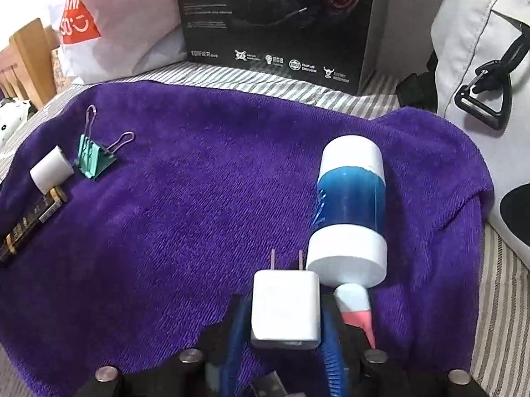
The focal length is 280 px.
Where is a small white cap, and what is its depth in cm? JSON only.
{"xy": [344, 253], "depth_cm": 10.6}
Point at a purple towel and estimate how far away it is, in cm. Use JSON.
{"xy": [150, 247], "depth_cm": 14.5}
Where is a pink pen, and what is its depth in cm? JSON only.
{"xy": [352, 296], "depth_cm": 11.8}
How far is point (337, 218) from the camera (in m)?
0.12
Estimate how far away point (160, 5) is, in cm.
21.3
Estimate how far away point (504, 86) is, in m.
0.10
